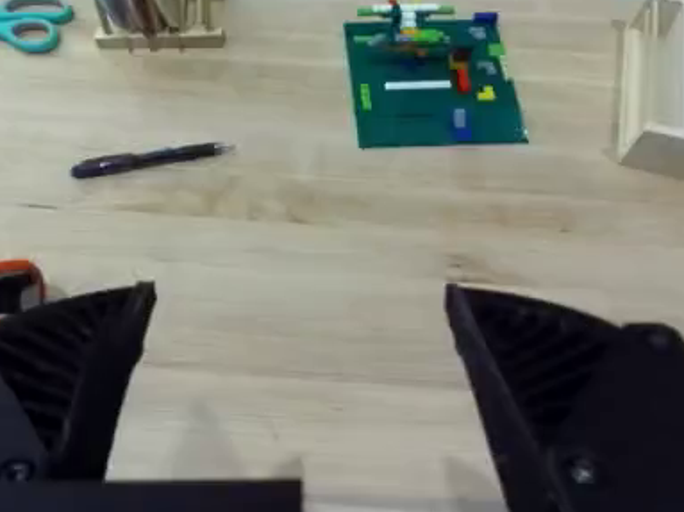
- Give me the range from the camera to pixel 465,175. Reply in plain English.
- The z-distance from the camera to pixel 465,175 is 60.5 centimeters.
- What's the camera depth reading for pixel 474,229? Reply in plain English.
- The range from the camera to pixel 474,229 is 58.0 centimeters.
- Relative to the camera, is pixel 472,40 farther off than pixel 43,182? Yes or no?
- yes
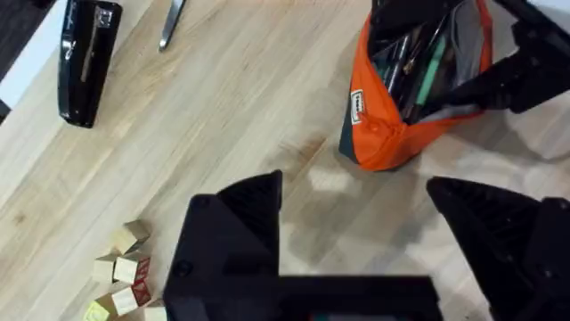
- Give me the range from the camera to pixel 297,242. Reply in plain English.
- The z-distance from the camera to pixel 297,242 is 41.5 centimeters.
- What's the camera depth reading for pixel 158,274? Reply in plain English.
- The range from the camera to pixel 158,274 is 44.8 centimeters.
